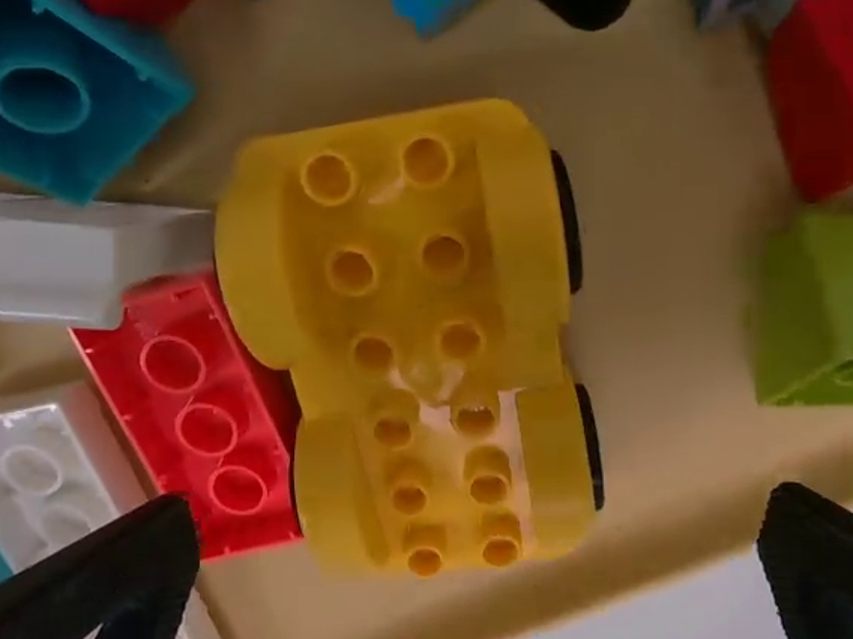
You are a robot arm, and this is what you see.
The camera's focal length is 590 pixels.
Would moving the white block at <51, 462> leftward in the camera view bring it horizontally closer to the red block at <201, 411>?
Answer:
no
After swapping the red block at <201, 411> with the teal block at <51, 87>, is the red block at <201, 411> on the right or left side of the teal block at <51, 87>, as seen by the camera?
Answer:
left
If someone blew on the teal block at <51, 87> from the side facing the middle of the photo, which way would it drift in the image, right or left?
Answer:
left
